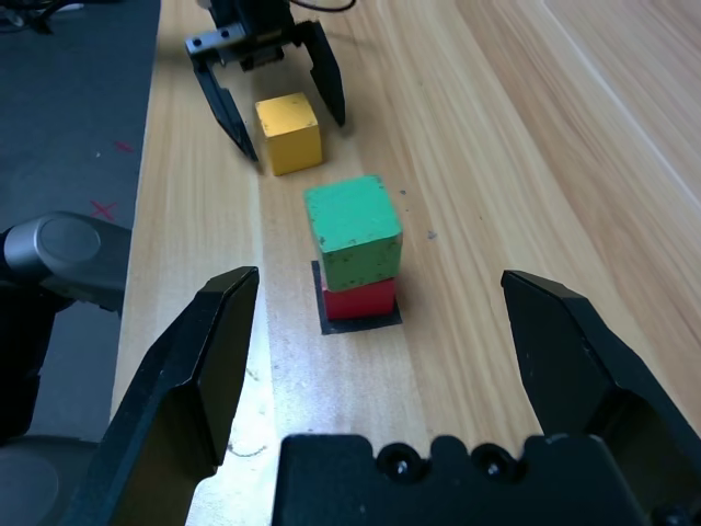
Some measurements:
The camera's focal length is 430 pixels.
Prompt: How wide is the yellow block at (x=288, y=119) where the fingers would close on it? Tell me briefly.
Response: 39 millimeters or so.

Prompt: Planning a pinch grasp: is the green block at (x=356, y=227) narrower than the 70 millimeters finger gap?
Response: yes

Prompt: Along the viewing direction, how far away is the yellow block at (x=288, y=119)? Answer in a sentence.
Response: It's roughly 313 millimeters from the lens.

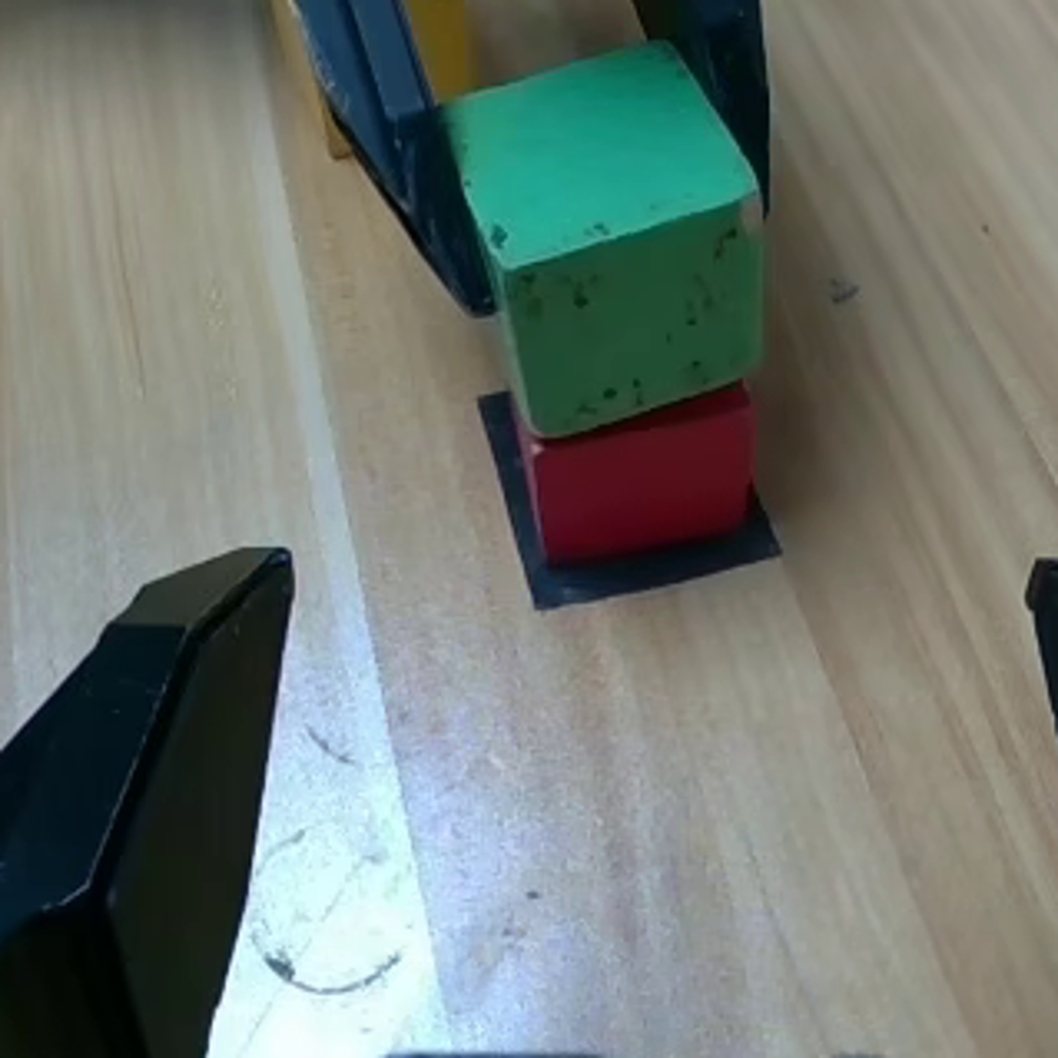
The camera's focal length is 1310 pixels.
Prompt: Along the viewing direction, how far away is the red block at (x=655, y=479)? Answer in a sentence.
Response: It's roughly 241 millimeters from the lens.

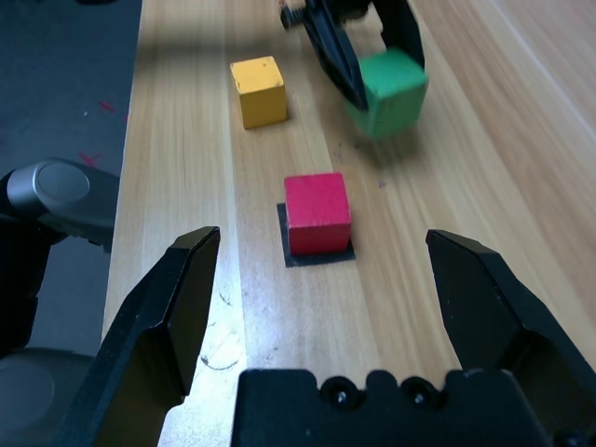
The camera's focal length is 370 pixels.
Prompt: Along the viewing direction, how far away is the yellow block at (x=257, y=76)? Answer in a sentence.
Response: It's roughly 305 millimeters from the lens.

